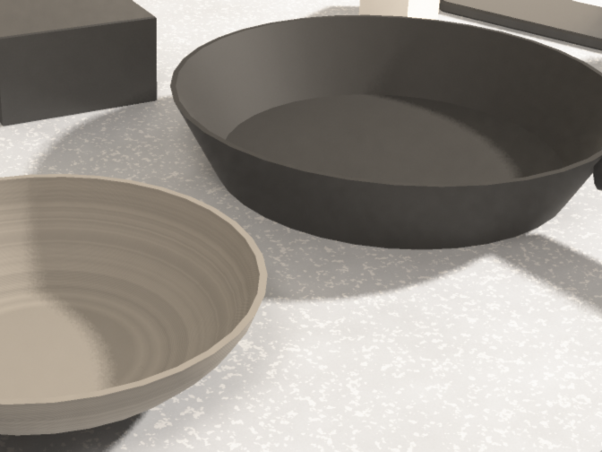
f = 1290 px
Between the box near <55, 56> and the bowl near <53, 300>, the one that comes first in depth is the bowl.
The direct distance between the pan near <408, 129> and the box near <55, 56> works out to 8.0 inches.
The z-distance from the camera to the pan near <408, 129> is 29.0 inches.
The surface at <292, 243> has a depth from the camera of 24.3 inches.
